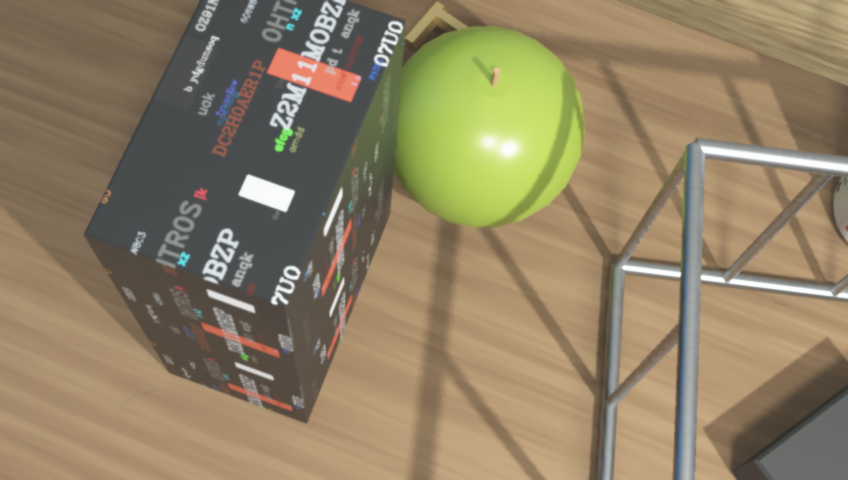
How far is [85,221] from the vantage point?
490 mm

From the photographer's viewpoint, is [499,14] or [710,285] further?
[499,14]

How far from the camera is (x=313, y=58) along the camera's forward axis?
1.123ft

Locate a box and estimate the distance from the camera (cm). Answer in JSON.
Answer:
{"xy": [257, 193], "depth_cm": 32.6}

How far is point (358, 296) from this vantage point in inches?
19.13

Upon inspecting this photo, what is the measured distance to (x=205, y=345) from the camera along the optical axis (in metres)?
0.396

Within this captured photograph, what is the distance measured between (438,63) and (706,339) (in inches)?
6.40

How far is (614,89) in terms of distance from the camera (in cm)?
52.7

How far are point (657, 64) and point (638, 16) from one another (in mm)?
26

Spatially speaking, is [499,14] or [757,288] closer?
[757,288]

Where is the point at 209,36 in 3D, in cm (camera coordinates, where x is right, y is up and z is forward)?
(-6.3, 6.0, 34.3)

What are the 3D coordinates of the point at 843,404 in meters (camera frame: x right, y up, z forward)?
(0.162, -0.064, 0.450)

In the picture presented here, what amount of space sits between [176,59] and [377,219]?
13.8 centimetres

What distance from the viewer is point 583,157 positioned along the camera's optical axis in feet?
1.686

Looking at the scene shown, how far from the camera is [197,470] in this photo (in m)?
0.457

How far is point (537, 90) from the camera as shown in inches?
17.39

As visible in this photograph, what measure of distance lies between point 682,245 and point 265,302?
13.5cm

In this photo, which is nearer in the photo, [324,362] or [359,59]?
[359,59]
